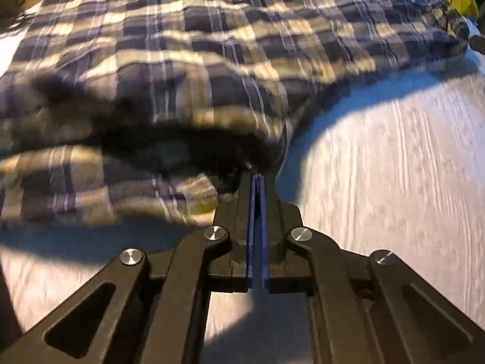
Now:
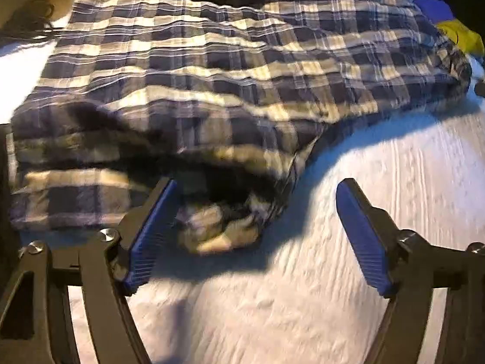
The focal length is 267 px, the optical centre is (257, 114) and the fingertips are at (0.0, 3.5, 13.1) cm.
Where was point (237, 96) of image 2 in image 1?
[218, 54]
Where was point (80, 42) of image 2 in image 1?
[53, 23]
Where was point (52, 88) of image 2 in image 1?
[22, 71]
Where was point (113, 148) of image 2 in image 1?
[84, 123]
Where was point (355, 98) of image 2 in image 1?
[350, 56]
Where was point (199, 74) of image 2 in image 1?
[176, 37]
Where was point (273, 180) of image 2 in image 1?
[262, 145]
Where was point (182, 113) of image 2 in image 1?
[155, 75]
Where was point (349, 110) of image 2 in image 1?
[345, 69]
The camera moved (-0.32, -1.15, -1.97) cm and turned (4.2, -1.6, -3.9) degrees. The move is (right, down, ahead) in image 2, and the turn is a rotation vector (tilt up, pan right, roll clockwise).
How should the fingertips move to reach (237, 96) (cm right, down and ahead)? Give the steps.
In image 1: (218, 54)
Lens distortion: small
Corrected for the turn = (218, 54) rotated by (-4.2, 1.6, 3.9) degrees = (230, 72)
Shift in y = 72 - 96 = -24 px
Pixels from centre = 72 - 114 = -42 px
Depth = (focal length * move down - pixels from centre * move ahead) / shift = (267 * (-1.15) - (-42) * (-1.97)) / (-24) = (-307.05 - 82.74) / (-24) = -389.79 / (-24) = 16.2 cm
Right of the camera = (x - centre x) * depth / focal length = (237 - 257) * 16.2 / 267 = -1.2 cm
Down from the camera = (y - centre y) * depth / focal length = (96 - 114) * 16.2 / 267 = -1.1 cm
From the fingertips = (right, down, depth) - fingertips = (-1.2, -1.1, 16.2) - (0.0, 3.5, 13.1) = (-1.2, -4.6, 3.1) cm
Would closing now pinch that exact spot? no
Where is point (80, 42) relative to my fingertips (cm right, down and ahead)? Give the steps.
In image 1: (53, 23)
Lens distortion: too large to triangulate
Depth by eye ≈ 19.0 cm
Right of the camera ≈ -15.5 cm
Down from the camera ≈ -6.3 cm
From the fingertips = (right, down, depth) - fingertips = (-15.5, -6.3, 19.0) - (0.0, 3.5, 13.1) = (-15.5, -9.8, 5.9) cm
Would closing now pinch that exact spot? no
